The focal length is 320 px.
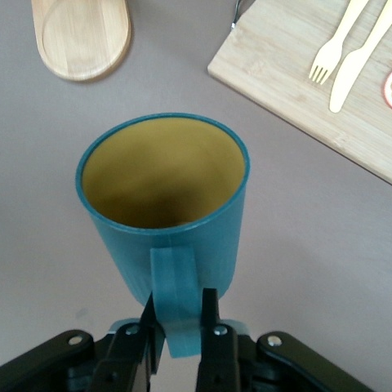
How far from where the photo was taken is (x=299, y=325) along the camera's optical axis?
376 millimetres

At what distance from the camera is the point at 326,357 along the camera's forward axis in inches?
14.50

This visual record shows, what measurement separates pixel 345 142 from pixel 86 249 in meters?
0.356

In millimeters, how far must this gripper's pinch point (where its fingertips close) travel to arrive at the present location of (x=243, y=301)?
244

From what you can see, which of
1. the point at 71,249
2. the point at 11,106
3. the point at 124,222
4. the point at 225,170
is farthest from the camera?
the point at 11,106

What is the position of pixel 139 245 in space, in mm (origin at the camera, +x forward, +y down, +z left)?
(133, 21, 24)

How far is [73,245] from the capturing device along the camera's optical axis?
434 mm

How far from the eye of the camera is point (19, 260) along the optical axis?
1.467 ft

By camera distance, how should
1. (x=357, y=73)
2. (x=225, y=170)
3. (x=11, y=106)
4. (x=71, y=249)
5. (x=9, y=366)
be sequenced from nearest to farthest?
(x=9, y=366) < (x=225, y=170) < (x=357, y=73) < (x=71, y=249) < (x=11, y=106)

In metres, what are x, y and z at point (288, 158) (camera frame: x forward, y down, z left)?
(0.391, -0.046, -0.115)

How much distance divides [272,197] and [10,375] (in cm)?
33.8

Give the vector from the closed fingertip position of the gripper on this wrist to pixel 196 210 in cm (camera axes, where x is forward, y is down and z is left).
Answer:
(3.9, -5.4, -0.7)

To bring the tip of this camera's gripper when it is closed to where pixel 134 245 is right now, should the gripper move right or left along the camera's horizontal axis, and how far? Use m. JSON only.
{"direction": "left", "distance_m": 0.020}

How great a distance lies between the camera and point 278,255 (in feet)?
1.266

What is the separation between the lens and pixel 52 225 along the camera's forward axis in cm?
44.1

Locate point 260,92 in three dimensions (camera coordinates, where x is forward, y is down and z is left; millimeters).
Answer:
(386, -127, -80)

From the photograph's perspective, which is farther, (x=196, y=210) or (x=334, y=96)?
(x=334, y=96)

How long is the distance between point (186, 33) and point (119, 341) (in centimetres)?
41.4

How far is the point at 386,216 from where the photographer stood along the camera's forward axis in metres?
0.367

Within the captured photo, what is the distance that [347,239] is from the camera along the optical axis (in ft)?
1.223

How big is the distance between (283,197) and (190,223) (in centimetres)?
28.3

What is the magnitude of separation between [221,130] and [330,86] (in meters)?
0.274

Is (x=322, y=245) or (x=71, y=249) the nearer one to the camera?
(x=322, y=245)

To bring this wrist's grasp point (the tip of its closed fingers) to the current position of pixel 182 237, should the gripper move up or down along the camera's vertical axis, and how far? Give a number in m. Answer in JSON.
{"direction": "up", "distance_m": 0.047}

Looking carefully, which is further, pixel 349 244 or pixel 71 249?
pixel 71 249

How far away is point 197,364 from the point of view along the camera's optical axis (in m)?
0.394

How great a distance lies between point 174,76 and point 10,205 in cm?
29.5
